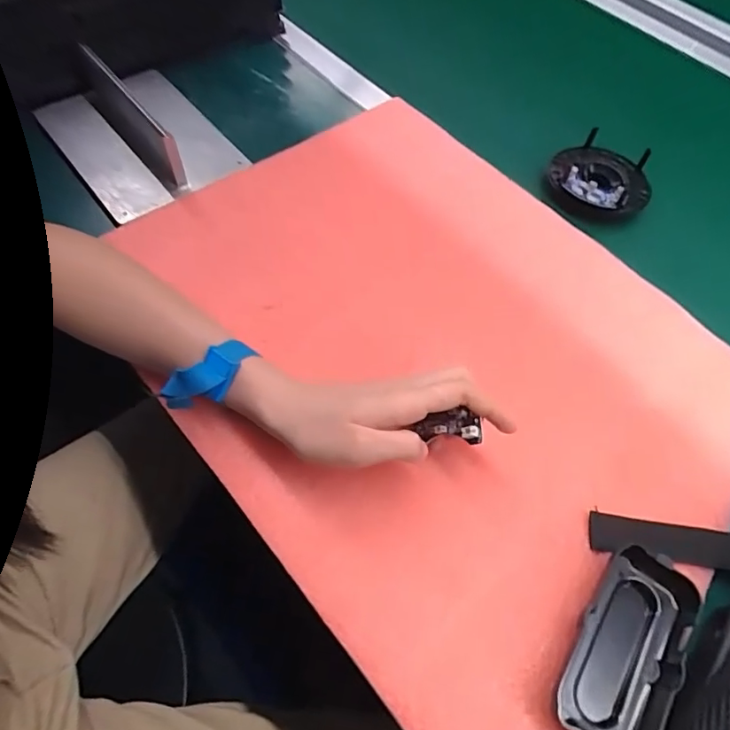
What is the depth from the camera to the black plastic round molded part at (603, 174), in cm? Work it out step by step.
Edges: (543, 181), (648, 181)
True size across the line of sight ≈ 10.7 cm
Apparent size = 648 − 543 = 105 px
Focal length ≈ 520 px
Distance = focal length × true size / apparent size = 520 × 10.7 / 105 = 53.0 cm
